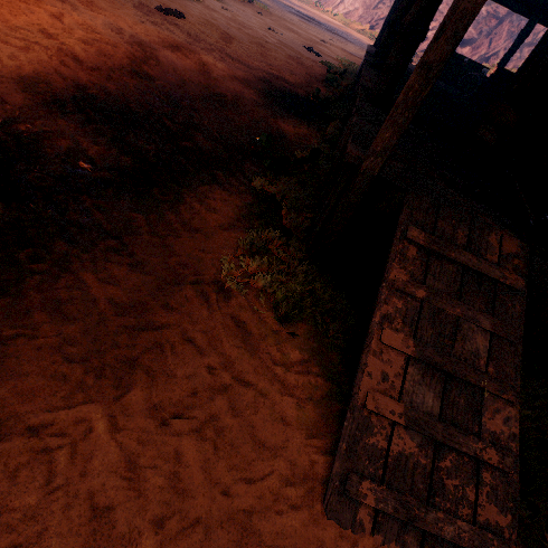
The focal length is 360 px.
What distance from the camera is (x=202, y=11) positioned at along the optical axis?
39.8 feet

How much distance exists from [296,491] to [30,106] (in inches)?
172

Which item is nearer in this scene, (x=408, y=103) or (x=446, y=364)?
(x=446, y=364)

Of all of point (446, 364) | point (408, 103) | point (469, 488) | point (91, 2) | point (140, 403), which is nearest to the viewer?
point (140, 403)

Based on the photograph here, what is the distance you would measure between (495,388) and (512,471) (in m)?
0.48

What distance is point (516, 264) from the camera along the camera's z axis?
2890 mm

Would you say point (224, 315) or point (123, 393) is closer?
point (123, 393)

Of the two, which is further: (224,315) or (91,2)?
(91,2)

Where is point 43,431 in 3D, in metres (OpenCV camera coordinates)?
(-1.08, 0.74, 1.56)

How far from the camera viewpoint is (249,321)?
2588 mm

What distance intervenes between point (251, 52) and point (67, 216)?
369 inches

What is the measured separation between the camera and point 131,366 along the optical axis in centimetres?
198

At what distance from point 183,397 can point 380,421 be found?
1.14 meters

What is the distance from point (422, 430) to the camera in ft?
6.82

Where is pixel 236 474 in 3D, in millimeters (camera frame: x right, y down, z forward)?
(-194, 1027, 1742)

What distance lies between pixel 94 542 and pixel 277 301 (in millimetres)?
1911

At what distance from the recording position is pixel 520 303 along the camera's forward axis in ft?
8.97

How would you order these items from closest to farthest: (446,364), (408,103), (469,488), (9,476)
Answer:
(9,476), (469,488), (446,364), (408,103)

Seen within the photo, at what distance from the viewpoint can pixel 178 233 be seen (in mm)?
3061

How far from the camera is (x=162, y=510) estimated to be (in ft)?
4.92

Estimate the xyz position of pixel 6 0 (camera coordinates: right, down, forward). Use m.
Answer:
(-4.33, -4.37, 5.85)

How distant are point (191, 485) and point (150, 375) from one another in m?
0.64

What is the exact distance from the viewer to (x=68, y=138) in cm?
353
